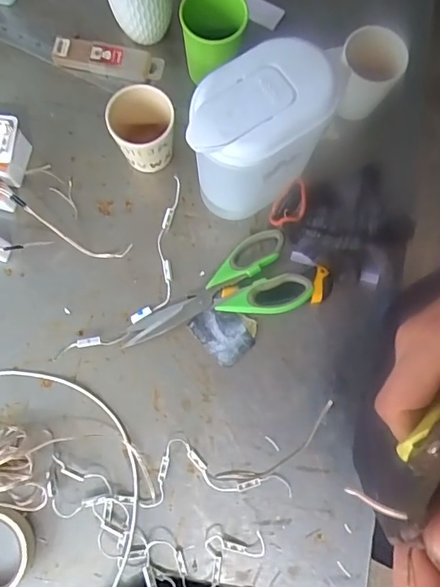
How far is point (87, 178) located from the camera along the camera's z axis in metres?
0.591

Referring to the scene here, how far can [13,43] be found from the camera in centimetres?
63.3

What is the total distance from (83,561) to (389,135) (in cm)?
134.7

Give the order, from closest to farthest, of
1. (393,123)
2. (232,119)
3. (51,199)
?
1. (232,119)
2. (51,199)
3. (393,123)

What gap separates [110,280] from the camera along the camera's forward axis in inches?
22.47

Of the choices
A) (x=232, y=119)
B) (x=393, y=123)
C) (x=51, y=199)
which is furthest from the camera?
(x=393, y=123)

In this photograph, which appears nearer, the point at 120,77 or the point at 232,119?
the point at 232,119

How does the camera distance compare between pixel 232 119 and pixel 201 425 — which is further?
pixel 201 425

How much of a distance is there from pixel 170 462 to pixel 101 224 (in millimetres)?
290

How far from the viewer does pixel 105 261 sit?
57.3cm

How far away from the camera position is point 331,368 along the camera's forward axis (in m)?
0.561

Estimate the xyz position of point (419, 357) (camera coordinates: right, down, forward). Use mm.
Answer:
(99, 31, 239)

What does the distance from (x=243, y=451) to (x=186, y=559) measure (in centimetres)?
13.0

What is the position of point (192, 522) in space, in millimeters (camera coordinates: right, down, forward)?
(-31, 251, 529)

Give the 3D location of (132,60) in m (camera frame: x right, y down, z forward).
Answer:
(-0.111, -0.293, 0.609)

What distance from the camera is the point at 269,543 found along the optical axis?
0.527 metres

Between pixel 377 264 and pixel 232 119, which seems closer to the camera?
pixel 232 119

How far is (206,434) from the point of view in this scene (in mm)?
546

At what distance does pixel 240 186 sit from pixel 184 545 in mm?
392

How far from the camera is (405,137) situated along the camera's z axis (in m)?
1.483

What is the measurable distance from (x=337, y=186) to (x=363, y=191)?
3.2 centimetres

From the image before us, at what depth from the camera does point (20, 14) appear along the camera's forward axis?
2.109 ft

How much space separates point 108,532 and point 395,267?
1.432ft
